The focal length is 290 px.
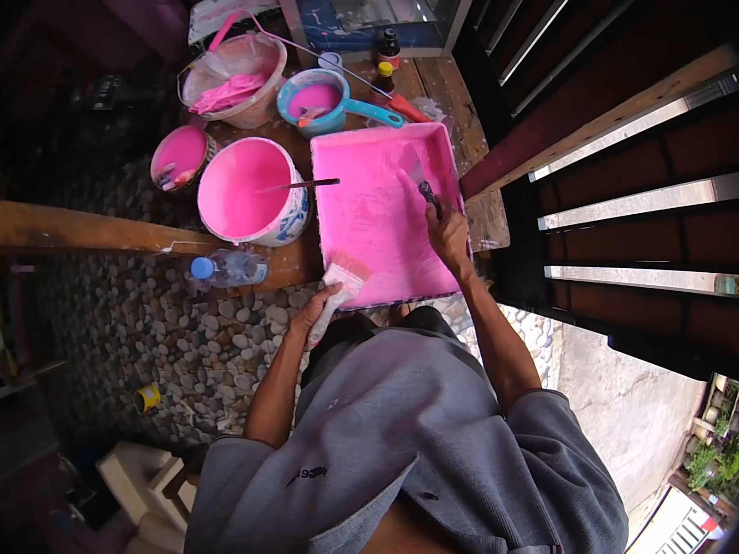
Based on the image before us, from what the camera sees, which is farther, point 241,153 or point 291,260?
point 291,260

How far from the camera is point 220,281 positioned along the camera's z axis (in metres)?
0.472

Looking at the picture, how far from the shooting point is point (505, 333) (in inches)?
14.60

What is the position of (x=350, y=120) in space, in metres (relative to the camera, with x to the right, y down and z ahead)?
(-0.043, -0.361, 0.585)

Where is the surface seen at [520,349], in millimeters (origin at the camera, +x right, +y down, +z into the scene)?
(218, 103, 360)

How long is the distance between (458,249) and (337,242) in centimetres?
23.5

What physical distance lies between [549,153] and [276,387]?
0.484 m

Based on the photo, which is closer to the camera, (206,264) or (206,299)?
(206,264)

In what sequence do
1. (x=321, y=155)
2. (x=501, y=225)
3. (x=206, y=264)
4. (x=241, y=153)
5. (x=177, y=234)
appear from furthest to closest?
(x=501, y=225) > (x=321, y=155) > (x=241, y=153) > (x=177, y=234) > (x=206, y=264)

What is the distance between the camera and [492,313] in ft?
1.271

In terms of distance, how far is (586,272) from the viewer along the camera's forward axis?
4.864 feet

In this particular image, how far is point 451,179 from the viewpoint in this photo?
0.526 m

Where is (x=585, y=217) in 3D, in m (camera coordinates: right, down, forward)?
(1.402, -0.397, 1.425)

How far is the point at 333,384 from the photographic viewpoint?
0.347 meters

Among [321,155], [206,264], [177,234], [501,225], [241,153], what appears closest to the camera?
[206,264]

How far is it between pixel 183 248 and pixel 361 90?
0.536 m

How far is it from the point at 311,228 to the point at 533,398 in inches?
19.66

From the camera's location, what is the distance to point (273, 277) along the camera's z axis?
605 mm

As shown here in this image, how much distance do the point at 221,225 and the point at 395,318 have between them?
3.214 feet

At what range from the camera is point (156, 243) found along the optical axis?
0.356m

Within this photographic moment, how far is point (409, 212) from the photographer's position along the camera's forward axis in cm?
55.4

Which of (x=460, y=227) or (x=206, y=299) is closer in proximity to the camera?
(x=460, y=227)

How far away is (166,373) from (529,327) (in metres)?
2.204
